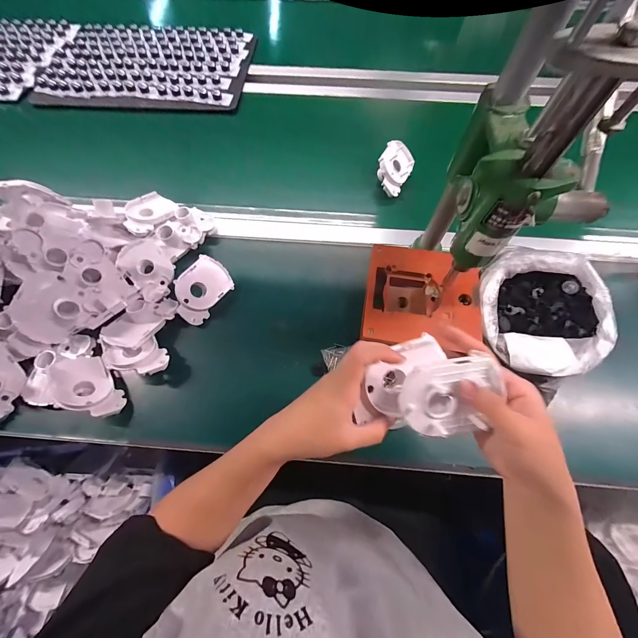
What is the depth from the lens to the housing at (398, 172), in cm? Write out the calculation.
Edges: (406, 147), (382, 190)
Physical size across the view ≈ 9.7 cm
Size in pixels = sqrt((406 - 382)^2 + (190 - 147)^2) = 49 px
Focal length ≈ 290 px
Distance from the camera = focal length * physical size / size in pixels = 290 * 9.7 / 49 = 57.4 cm
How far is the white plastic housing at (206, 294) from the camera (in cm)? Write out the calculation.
Edges: (177, 313), (224, 266)
Physical size across the view ≈ 10.5 cm
Size in pixels = sqrt((224 - 177)^2 + (313 - 266)^2) = 66 px
Distance from the camera = focal length * physical size / size in pixels = 290 * 10.5 / 66 = 46.1 cm
